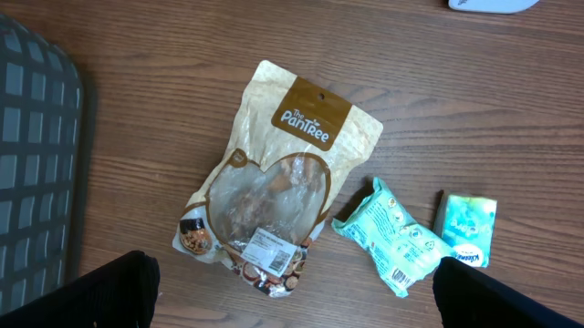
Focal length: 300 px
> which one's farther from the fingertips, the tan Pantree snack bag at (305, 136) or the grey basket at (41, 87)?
The grey basket
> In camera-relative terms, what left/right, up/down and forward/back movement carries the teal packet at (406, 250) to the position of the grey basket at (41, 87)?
Left by 0.333 meters, up by 0.156 meters and back by 0.061 meters
